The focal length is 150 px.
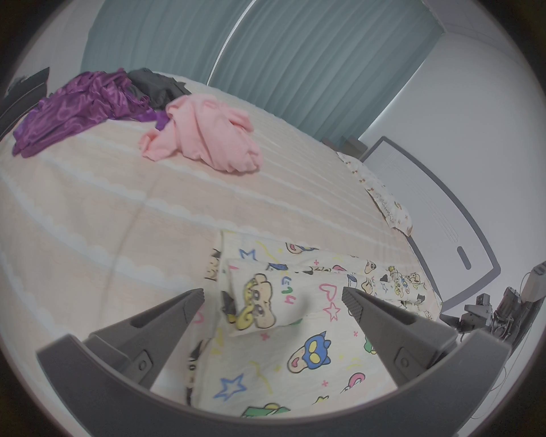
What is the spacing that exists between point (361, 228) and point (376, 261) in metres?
0.109

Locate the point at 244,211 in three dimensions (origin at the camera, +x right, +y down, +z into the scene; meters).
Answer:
(-0.038, -0.010, 0.204)

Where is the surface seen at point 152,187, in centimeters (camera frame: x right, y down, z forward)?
(-14.6, -3.9, 14.9)

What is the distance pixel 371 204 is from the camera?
2.204 ft

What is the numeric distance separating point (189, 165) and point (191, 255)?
0.149 m

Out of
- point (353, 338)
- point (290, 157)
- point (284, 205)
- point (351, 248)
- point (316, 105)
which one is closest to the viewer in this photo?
point (353, 338)

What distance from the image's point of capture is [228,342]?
0.087m

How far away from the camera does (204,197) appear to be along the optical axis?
0.183m

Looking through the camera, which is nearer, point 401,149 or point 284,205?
point 284,205

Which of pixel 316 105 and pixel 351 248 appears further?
pixel 316 105

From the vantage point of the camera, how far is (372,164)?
47.46 inches

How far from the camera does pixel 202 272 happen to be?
0.125m

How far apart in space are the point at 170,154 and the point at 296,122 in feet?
4.814

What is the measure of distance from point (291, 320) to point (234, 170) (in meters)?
0.239

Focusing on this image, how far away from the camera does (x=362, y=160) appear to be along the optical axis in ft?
4.310

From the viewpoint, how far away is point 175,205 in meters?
0.152

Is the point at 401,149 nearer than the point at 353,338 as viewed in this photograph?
No

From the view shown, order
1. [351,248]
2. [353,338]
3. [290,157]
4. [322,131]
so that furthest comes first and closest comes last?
[322,131] > [290,157] > [351,248] > [353,338]

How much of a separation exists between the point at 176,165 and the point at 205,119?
3.28 inches

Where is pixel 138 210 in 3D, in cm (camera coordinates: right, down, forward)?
(-14.2, -0.9, 12.4)

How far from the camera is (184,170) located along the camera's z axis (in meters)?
0.192

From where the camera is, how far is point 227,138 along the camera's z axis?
0.674ft

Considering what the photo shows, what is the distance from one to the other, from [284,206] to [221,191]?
108mm
